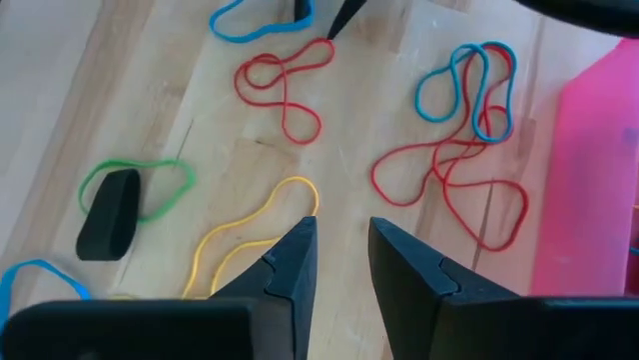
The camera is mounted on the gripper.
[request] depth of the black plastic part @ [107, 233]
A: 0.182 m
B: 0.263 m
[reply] A: 0.182 m
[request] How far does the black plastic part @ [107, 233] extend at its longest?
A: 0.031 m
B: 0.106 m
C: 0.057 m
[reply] C: 0.057 m
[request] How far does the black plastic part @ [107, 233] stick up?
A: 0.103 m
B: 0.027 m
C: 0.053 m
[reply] B: 0.027 m
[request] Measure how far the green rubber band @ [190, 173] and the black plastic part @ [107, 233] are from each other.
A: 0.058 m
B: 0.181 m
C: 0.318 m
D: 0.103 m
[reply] A: 0.058 m
